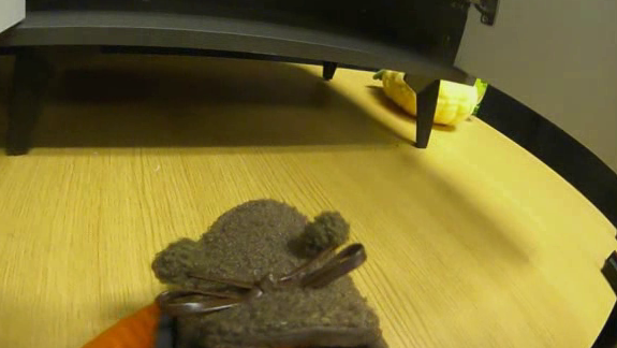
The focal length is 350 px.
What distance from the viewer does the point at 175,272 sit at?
120mm

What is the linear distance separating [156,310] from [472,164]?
0.51m

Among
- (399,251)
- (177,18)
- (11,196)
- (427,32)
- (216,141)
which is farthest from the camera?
(427,32)

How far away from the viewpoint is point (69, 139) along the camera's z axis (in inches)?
10.76

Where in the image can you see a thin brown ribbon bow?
(266, 279)

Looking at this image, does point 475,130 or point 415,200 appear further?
point 475,130

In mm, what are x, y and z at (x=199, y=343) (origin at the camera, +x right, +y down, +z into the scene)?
(-30, 62, 94)

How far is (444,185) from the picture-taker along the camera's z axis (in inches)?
16.50

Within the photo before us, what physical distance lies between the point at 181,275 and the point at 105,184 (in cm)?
17.4

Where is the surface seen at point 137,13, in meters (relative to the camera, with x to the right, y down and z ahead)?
(-0.141, -0.163, 0.245)

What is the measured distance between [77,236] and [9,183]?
0.09 meters

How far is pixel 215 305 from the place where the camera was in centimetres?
10.6

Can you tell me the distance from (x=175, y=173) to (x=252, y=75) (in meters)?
0.34

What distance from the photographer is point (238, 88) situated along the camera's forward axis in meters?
0.50

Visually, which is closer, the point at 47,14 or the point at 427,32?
the point at 47,14

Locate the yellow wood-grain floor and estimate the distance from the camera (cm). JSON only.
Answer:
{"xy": [14, 235], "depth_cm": 16.6}

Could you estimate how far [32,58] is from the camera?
197mm

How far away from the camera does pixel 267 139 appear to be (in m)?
0.39

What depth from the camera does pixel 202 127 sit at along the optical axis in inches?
14.47
